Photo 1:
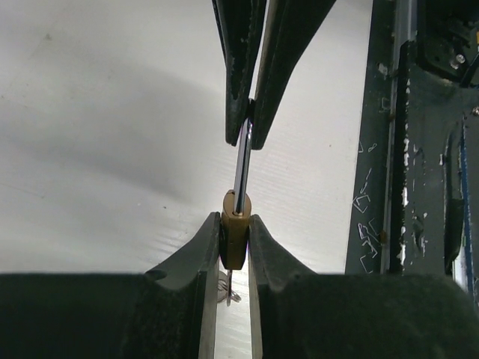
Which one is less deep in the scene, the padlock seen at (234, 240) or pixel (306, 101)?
Looks like the padlock seen at (234, 240).
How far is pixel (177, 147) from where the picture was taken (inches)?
7.6 inches, roughly.
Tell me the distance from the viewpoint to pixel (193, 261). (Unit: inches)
Roughly 3.5 inches.
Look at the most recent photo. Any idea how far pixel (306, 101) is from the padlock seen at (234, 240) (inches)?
The distance is about 6.0 inches.
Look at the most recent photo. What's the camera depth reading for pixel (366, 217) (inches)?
I'd say 9.2 inches.
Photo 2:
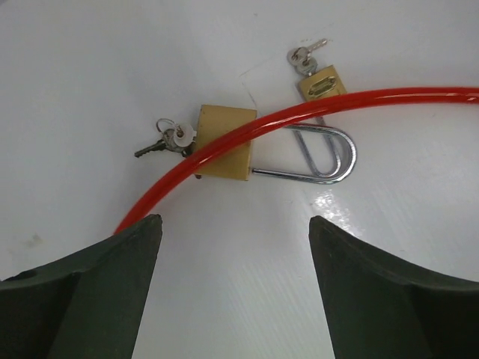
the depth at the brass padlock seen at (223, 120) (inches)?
Looks like 9.0 inches.
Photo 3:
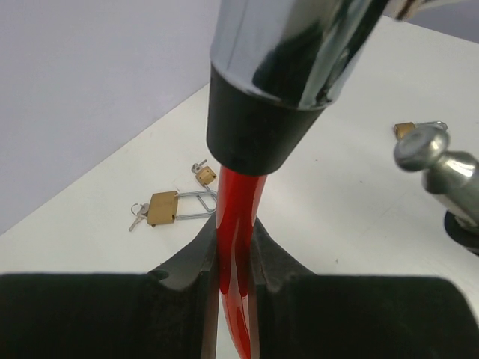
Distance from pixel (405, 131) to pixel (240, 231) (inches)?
approx 17.8 inches
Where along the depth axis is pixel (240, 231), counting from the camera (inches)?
3.8 inches from the camera.
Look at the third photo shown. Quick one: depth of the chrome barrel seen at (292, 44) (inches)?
Estimated at 2.0 inches.
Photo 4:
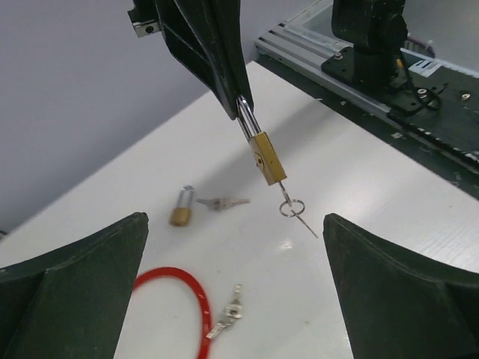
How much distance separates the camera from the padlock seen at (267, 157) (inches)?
Roughly 6.5 inches.
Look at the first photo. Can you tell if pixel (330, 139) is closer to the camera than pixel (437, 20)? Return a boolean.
true
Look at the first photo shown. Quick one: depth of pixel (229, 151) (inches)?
Pixel (229, 151) sits about 7.9 inches away.
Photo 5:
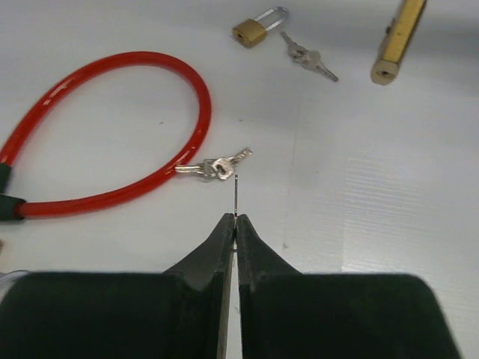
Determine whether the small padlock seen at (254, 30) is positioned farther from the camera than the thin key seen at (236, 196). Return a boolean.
true
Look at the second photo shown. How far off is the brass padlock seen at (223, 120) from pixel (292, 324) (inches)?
Straight line: 7.0 inches.
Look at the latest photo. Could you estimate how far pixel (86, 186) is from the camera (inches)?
About 10.4 inches.
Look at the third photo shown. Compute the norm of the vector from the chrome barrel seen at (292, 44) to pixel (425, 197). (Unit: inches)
Close to 17.1 inches.
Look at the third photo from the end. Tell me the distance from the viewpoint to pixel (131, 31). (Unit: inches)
Around 19.5 inches.
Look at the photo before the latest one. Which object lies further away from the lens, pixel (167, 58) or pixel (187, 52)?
Pixel (167, 58), by depth.
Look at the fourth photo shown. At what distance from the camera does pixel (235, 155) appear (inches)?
It's roughly 18.6 inches from the lens.
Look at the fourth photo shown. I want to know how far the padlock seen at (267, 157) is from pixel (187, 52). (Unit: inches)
Just about 3.6 inches.
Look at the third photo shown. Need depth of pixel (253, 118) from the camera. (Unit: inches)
2.4 inches or so.
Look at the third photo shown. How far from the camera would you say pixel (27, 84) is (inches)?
I'd say 17.5 inches.
